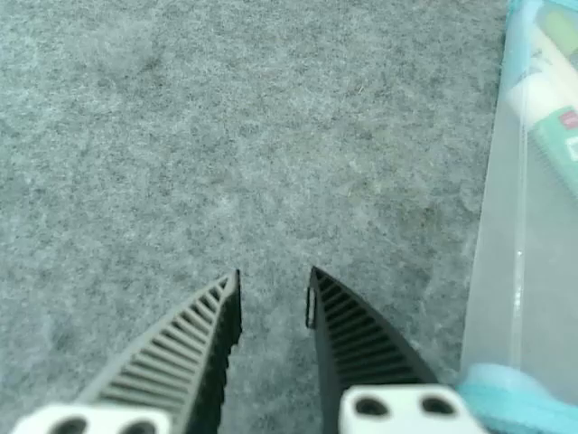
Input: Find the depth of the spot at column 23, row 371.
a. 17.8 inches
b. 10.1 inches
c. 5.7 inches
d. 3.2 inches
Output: c
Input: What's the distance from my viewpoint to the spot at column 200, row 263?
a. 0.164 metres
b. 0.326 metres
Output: a
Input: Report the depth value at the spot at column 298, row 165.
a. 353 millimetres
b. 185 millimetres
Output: b
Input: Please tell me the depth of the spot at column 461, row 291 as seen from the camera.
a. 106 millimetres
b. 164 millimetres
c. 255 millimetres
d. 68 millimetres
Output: b
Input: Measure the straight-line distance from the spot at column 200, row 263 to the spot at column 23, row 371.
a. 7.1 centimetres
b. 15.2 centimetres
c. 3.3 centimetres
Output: a
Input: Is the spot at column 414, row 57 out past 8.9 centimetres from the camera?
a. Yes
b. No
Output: a
